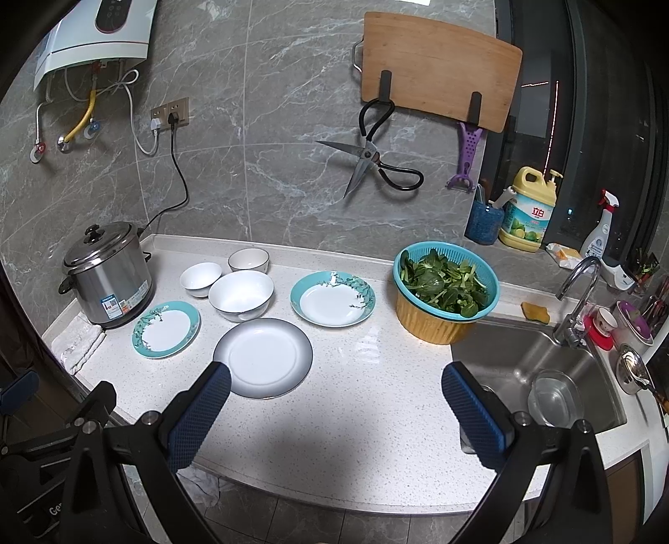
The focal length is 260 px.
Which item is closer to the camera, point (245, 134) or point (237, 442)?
point (237, 442)

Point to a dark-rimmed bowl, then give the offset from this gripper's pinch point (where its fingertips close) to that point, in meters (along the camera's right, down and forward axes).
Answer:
(248,260), offset (-0.260, -0.127, 0.610)

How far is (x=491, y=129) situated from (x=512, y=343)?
1.936ft

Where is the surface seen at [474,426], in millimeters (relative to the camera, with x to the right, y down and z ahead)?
(53, 52, 77)

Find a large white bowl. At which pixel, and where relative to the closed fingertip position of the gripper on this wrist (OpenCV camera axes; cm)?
(241, 295), offset (-24.8, -2.4, 51.6)

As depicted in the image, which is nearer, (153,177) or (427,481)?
(427,481)

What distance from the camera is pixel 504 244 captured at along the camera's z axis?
24.70 inches

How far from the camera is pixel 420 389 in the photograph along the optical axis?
0.451 m

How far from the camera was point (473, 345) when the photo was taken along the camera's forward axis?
0.653m

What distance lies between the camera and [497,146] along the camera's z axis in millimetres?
538

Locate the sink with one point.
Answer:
[540,372]

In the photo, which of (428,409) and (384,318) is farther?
(384,318)

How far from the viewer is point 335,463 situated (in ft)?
1.104

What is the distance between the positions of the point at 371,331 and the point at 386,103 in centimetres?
51.6

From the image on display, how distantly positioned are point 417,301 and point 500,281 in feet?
1.318

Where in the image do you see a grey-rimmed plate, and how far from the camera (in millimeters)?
(263,363), 478 millimeters

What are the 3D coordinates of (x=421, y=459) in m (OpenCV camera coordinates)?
(0.143, 0.279, 0.338)

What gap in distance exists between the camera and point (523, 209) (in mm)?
543

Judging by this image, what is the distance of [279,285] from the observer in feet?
2.280

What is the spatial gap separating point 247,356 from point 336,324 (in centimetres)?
21.4

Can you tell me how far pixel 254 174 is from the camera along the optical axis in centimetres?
62.2

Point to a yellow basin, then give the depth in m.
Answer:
(426, 325), 0.522 m

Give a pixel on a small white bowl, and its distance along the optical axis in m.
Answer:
[201,278], 0.689 m
